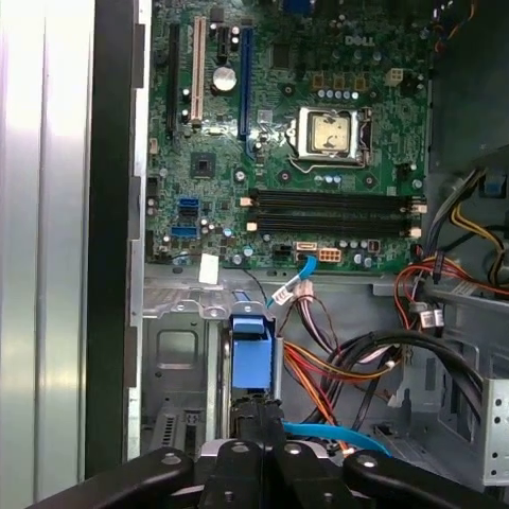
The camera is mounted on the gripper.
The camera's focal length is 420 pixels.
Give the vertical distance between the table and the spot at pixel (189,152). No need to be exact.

Approximately 20mm

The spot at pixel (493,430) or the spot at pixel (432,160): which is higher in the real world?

The spot at pixel (493,430)

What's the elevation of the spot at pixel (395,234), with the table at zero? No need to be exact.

Approximately 27mm

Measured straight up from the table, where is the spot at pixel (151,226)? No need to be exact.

Approximately 20mm

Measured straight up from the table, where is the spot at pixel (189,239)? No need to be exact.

Approximately 21mm

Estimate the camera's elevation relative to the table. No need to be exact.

Approximately 389mm

